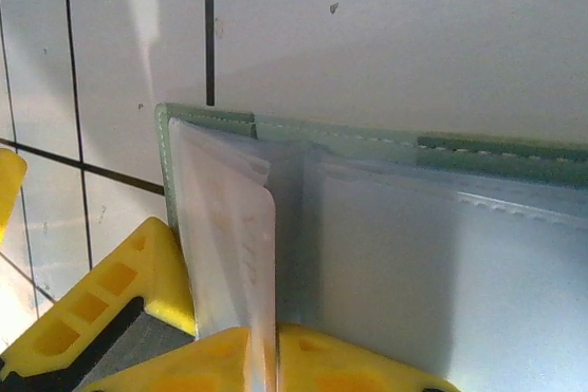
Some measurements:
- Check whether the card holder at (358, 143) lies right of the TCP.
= Yes.
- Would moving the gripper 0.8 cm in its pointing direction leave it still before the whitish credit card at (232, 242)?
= Yes.
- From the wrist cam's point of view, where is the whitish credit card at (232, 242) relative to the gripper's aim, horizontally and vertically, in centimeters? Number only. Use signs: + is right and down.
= [-0.7, -1.4]
